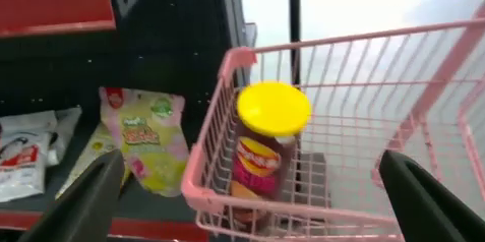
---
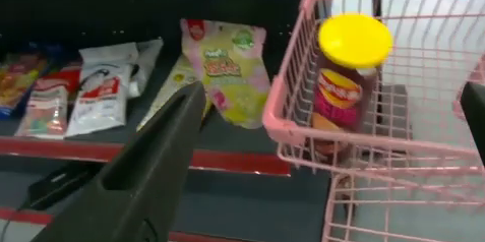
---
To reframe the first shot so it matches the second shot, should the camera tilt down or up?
down

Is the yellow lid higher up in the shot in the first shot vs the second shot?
no

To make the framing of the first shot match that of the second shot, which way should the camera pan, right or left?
left

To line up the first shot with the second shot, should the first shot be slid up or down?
up

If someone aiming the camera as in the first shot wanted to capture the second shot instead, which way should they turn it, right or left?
left

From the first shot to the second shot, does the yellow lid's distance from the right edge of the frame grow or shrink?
shrink

